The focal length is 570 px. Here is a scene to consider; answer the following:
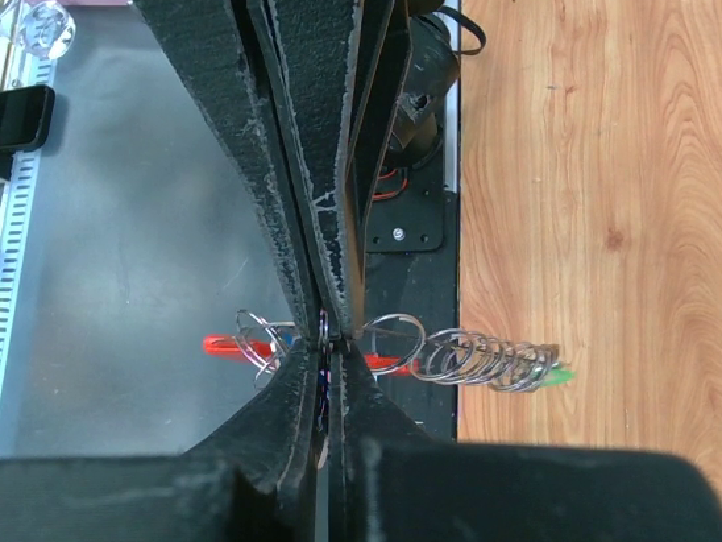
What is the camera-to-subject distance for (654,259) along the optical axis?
42.9cm

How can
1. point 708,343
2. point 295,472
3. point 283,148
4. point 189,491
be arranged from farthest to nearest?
1. point 708,343
2. point 283,148
3. point 295,472
4. point 189,491

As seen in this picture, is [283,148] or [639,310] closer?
[283,148]

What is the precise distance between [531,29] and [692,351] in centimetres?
29.0

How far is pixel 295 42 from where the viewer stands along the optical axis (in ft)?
0.299

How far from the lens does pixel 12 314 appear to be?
58.2cm

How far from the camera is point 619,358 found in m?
0.420

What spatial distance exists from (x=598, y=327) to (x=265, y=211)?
378 mm

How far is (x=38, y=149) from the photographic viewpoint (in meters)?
0.624

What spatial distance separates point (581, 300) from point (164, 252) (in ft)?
1.241

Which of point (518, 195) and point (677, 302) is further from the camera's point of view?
point (518, 195)

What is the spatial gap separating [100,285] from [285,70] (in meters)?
0.531

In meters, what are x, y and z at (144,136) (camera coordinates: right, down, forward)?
(-0.230, -0.142, 0.586)

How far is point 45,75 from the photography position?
64.8 cm

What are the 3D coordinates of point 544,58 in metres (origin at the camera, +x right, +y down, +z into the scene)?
(0.153, -0.178, 0.487)

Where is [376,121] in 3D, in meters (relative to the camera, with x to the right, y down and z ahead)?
(0.003, -0.037, 0.140)

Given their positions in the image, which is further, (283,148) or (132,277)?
(132,277)

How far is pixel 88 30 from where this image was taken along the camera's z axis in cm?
64.4

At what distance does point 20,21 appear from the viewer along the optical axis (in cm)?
65.1

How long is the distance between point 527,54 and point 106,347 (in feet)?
1.551

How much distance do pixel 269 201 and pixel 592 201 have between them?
39.8 centimetres

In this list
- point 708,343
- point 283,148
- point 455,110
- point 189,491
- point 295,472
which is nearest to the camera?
point 189,491

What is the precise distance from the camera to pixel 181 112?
57.9cm
